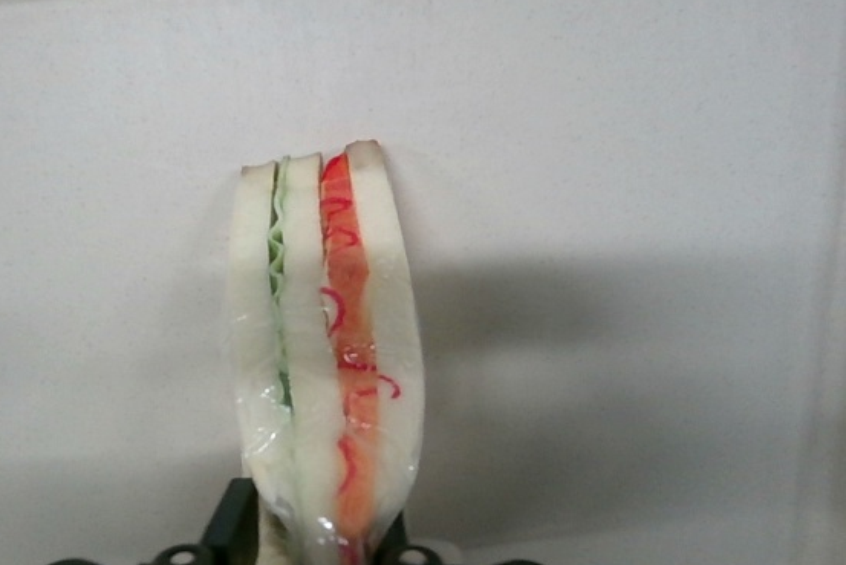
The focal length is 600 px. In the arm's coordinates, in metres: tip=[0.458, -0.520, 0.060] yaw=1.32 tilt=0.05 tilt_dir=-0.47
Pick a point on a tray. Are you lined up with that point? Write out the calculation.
Tray: at (606, 121)
Where the gripper would land: (316, 510)
Error right in the image ≈ 0.092 m
Error up in the image ≈ 0.107 m
Image right, in the arm's axes = (cos(yaw), sin(yaw)) = (cos(1.32), sin(1.32)) = (0.248, 0.969)
Image up, in the arm's axes = (-sin(yaw), cos(yaw)) = (-0.969, 0.248)
Move = error right × image right + error up × image up = 0.092 × (0.248, 0.969) + 0.107 × (-0.969, 0.248) = (-0.081, 0.116) m
Goal = tip + move = (0.458, -0.520) + (-0.081, 0.116) = (0.377, -0.404) m
Length of the move = √((-0.081)² + 0.116²) = 0.141 m
Lined up (within 0.02 m)? 0.141 ≥ 0.02, so no
